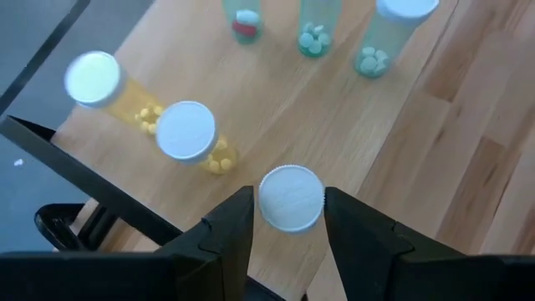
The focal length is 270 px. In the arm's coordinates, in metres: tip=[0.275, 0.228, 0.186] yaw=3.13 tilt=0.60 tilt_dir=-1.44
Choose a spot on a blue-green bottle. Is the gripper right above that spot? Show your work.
Blue-green bottle: pixel (326, 21)
Where the gripper would land: (294, 200)
Error right in the picture ≈ 0.022 m
Error up in the picture ≈ 0.109 m
Picture right, in the arm's axes = (cos(yaw), sin(yaw)) = (cos(3.13), sin(3.13)) = (-1.000, 0.012)
Picture up, in the arm's axes = (-sin(yaw), cos(yaw)) = (-0.012, -1.000)
Move = error right × picture right + error up × picture up = 0.022 × (-1.000, 0.012) + 0.109 × (-0.012, -1.000) = (-0.023, -0.109) m
Goal = tip + move = (0.275, 0.228) + (-0.023, -0.109) = (0.252, 0.119) m
Length of the move = √((-0.023)² + (-0.109)²) = 0.111 m
Lined up (within 0.02 m)? 0.111 ≥ 0.02, so no
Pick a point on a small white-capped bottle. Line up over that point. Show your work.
Small white-capped bottle: pixel (190, 140)
Where the gripper would land: (294, 200)
Error right in the picture ≈ -0.043 m
Error up in the picture ≈ 0.024 m
Picture right, in the arm's axes = (cos(yaw), sin(yaw)) = (cos(3.13), sin(3.13)) = (-1.000, 0.012)
Picture up, in the arm's axes = (-sin(yaw), cos(yaw)) = (-0.012, -1.000)
Move = error right × picture right + error up × picture up = -0.043 × (-1.000, 0.012) + 0.024 × (-0.012, -1.000) = (0.043, -0.025) m
Goal = tip + move = (0.275, 0.228) + (0.043, -0.025) = (0.318, 0.203) m
Length of the move = √(0.043² + (-0.025)²) = 0.050 m
Already lined up (within 0.02 m)? 0.050 ≥ 0.02, so no
